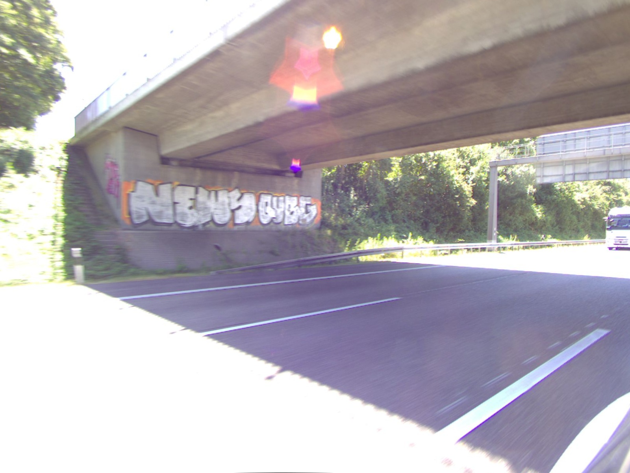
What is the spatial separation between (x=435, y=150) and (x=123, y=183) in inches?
990

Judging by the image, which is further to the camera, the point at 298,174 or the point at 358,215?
the point at 358,215

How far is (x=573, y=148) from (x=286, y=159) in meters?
21.9

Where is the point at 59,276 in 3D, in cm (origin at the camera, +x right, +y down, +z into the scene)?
(-826, 126, 1206)

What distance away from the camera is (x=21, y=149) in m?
18.0

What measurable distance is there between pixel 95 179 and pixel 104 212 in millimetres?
3400

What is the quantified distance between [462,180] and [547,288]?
2444cm

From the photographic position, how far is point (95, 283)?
34.0 feet

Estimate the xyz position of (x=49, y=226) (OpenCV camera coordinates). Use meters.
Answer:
(-10.18, -0.36, 14.28)

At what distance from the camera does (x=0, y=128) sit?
21.2 meters

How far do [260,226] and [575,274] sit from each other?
15537 millimetres

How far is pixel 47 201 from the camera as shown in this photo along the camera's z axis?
15.8 meters

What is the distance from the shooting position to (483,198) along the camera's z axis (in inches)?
1608

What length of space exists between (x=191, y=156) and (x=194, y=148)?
2252 mm

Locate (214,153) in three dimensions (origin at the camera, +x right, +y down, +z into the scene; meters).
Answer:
(-5.63, -4.47, 21.34)

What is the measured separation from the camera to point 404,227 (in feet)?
103

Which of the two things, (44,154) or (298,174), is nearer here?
(44,154)

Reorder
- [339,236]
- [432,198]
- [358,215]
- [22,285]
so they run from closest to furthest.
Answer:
[22,285]
[339,236]
[358,215]
[432,198]

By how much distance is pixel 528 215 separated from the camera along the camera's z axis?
49283 millimetres

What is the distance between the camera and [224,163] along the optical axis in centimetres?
2307

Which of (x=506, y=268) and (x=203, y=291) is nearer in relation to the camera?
(x=203, y=291)

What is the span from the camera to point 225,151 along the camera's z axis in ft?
71.8

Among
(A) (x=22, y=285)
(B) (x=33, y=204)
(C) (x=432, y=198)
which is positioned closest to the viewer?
(A) (x=22, y=285)
